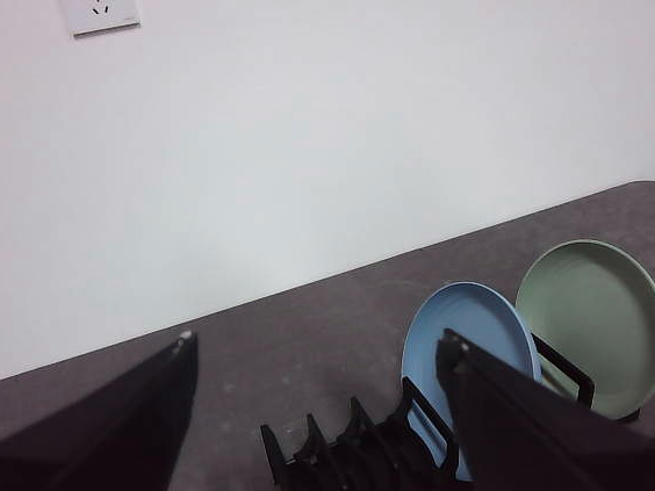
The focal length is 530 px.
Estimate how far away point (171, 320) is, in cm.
89.0
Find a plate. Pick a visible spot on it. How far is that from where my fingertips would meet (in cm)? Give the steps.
Where the fingertips would meet: at (318, 348), depth: about 13.3 cm
Plate: at (587, 298), depth: about 61.7 cm
Forward = object depth - fingertip depth = 61.7 - 13.3 = 48.4 cm
Right of the fingertips: about 31.2 cm
Down from the fingertips: about 3.9 cm
Distance = sqrt(forward^2 + right^2 + down^2) = sqrt(48.4^2 + 31.2^2 + 3.9^2) = 57.7 cm
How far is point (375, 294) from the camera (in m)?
0.887
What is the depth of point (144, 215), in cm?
80.3
